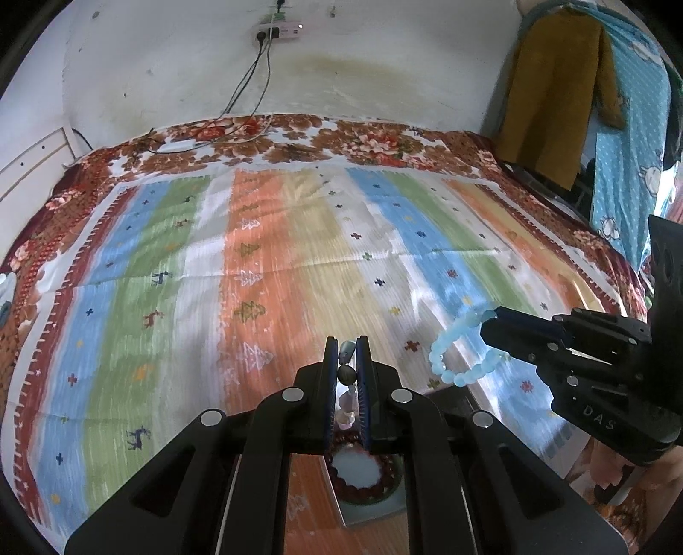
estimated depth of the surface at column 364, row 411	74 millimeters
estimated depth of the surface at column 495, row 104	1017 millimeters
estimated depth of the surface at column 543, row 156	784 millimeters
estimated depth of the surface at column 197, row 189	527 millimeters
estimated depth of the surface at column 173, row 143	696 millimeters
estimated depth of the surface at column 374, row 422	70 millimeters
